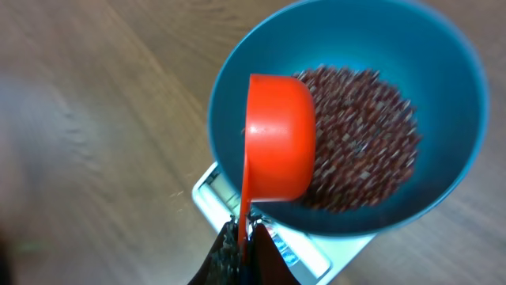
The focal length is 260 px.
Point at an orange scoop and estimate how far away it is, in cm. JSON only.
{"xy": [280, 133], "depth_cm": 10.1}
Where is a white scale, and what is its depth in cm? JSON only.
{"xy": [317, 256], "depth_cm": 21.3}
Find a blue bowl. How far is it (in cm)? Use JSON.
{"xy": [389, 36], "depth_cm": 18.7}
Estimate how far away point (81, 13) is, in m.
0.484
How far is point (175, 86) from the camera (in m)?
0.348
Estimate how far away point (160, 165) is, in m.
0.319
